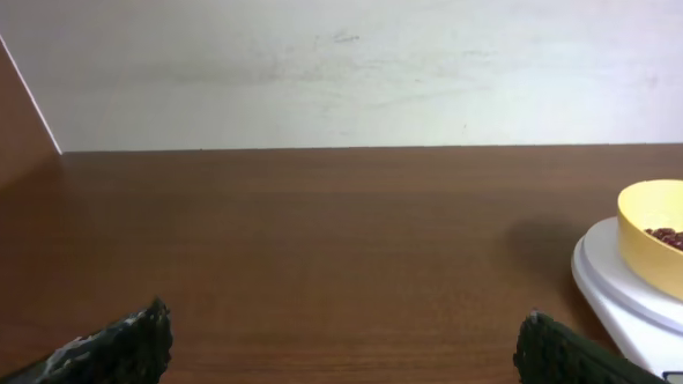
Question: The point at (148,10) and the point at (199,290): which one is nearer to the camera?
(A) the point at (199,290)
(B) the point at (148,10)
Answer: (A)

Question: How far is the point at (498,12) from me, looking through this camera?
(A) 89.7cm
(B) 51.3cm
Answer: (B)

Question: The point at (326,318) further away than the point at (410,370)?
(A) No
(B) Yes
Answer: (B)

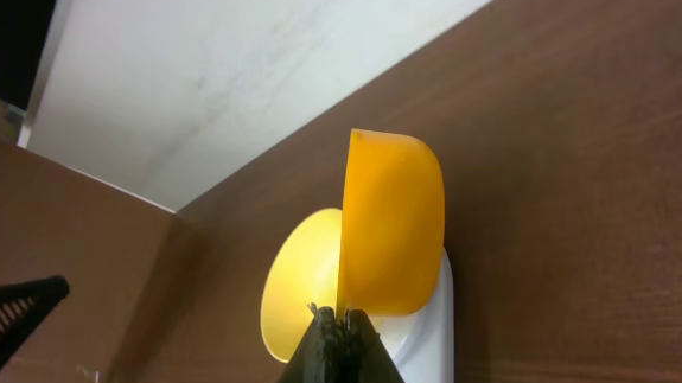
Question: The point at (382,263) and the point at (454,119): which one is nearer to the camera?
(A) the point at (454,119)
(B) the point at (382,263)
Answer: (B)

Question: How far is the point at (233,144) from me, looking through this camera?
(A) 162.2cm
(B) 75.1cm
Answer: (B)

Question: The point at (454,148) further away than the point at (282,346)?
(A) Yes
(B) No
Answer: (A)

